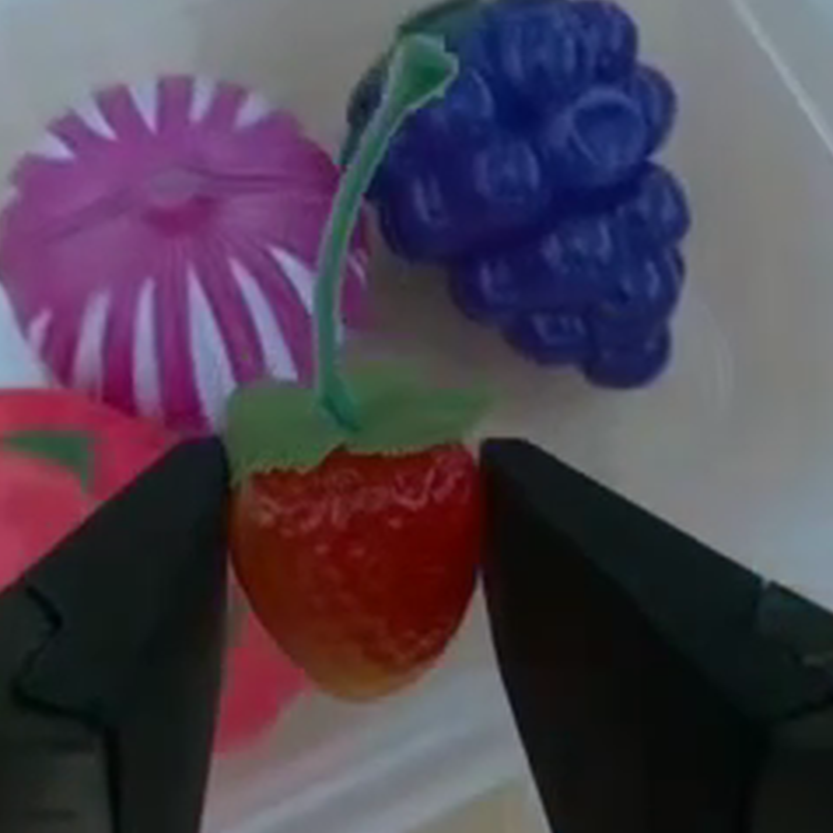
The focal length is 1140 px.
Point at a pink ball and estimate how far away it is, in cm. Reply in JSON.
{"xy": [159, 222], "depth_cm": 15.6}
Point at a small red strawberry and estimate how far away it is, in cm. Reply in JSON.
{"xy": [355, 530], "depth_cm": 9.6}
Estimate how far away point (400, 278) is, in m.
0.20
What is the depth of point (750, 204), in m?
0.20
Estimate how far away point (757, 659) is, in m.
0.06
